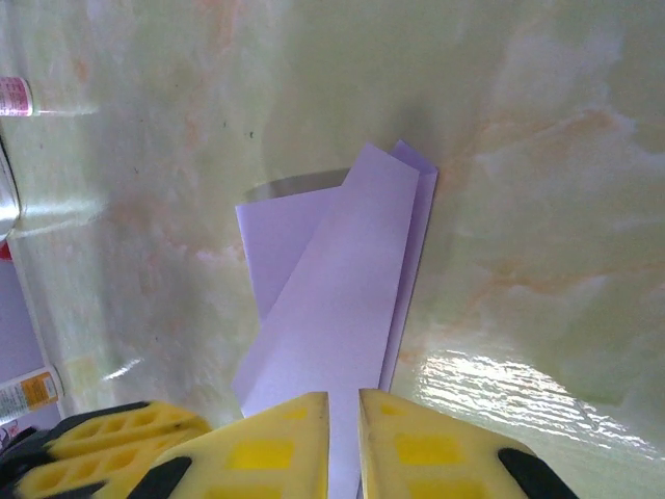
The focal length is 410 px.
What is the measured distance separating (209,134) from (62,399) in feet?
1.80

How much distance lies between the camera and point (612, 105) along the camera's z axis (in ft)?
0.25

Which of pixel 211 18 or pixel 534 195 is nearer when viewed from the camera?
pixel 534 195

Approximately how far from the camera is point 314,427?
72 millimetres

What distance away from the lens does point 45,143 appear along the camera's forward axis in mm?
329

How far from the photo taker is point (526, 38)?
3.24 inches

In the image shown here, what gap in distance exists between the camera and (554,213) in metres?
0.09

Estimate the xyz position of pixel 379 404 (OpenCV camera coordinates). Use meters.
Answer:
(0.009, 0.031, 0.081)

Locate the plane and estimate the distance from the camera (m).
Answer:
(333, 301), 0.140 m

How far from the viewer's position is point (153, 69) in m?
0.18

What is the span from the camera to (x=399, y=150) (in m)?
0.11

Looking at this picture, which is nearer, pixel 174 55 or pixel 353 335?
pixel 353 335

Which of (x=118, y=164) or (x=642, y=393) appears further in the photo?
(x=118, y=164)

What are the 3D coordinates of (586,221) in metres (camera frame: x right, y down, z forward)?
(0.052, -0.006, 0.083)

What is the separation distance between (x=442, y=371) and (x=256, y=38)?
0.12 meters

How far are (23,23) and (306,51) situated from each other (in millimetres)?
298

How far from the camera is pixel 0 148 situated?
42.6cm

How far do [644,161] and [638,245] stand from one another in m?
0.02
